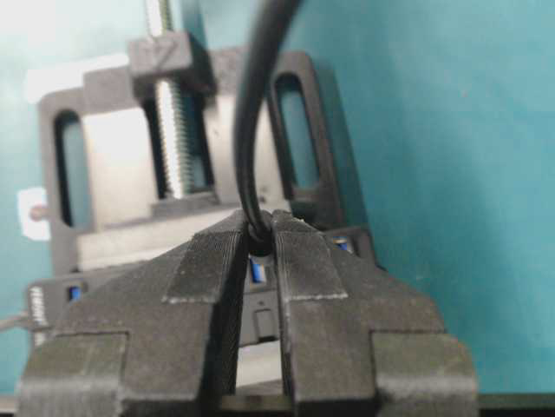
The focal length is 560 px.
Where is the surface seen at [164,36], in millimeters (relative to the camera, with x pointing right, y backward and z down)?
(-55, -285, -90)

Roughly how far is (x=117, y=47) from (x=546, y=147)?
26.1cm

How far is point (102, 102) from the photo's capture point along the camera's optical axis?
12.03 inches

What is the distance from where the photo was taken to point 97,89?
307mm

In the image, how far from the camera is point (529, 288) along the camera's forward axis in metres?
0.31

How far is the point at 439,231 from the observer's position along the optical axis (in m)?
0.32

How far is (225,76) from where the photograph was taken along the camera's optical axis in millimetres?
309

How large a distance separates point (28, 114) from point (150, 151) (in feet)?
0.30

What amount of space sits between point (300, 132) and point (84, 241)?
0.14 meters

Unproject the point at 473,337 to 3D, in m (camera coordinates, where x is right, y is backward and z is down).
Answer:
(0.109, -0.307, 0.066)

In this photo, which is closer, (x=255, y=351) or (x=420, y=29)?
(x=255, y=351)

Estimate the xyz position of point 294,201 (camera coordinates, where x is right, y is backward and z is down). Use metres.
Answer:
(0.011, -0.305, -0.007)

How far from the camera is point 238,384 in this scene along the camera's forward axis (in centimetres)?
25.0

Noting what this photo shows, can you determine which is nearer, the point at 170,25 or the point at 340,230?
the point at 340,230

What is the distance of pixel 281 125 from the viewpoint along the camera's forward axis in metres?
0.33

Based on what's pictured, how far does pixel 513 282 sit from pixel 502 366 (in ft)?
0.15

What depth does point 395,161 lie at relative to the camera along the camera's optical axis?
0.33 m

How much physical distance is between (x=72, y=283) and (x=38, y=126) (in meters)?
0.12

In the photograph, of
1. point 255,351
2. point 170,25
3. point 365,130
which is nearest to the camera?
point 255,351

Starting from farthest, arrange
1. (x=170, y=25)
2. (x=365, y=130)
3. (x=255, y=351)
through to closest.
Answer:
(x=365, y=130) → (x=170, y=25) → (x=255, y=351)

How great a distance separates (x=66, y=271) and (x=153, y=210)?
71 millimetres

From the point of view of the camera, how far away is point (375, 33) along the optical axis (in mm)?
341
